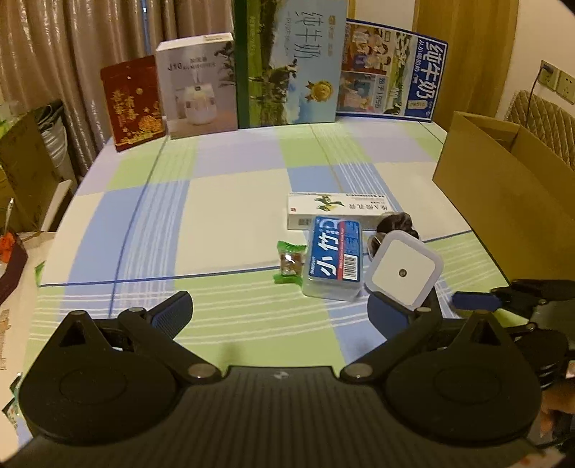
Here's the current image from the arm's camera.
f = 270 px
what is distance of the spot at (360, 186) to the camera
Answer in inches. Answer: 14.8 inches
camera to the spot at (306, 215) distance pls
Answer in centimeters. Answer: 29.6 centimeters
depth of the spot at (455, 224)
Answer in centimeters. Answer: 32.5 centimeters
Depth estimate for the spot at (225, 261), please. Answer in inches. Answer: 11.0 inches
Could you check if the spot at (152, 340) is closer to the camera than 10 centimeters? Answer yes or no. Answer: yes
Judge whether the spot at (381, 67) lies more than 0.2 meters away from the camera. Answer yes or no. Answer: yes
